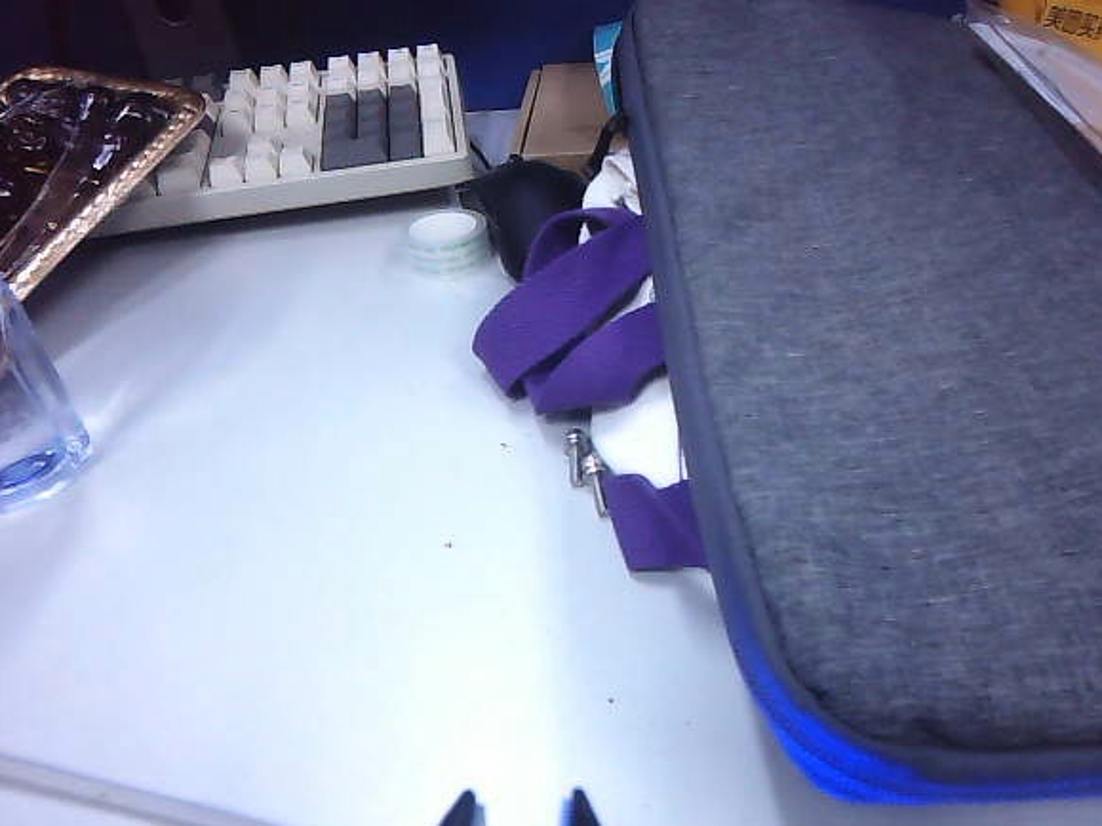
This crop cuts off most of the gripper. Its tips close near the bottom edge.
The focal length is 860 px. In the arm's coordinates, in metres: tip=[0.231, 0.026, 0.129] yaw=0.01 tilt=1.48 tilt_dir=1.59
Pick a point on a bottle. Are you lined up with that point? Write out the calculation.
Bottle: at (35, 438)
Going straight down, the gripper lands: below the picture
Error right in the picture ≈ -0.213 m
Error up in the picture ≈ 0.200 m
Picture right, in the arm's axes = (cos(yaw), sin(yaw)) = (cos(0.01), sin(0.01)) = (1.000, 0.010)
Picture up, in the arm's axes = (-sin(yaw), cos(yaw)) = (-0.010, 1.000)
Move = error right · picture right + error up · picture up = -0.213 · (1.000, 0.010) + 0.200 · (-0.010, 1.000) = (-0.215, 0.198) m
Target = tip + move = (0.231, 0.026) + (-0.215, 0.198) = (0.016, 0.224) m
Distance to move = √((-0.215)² + 0.198²) = 0.292 m
Lined up (within 0.02 m)? 0.292 ≥ 0.02, so no
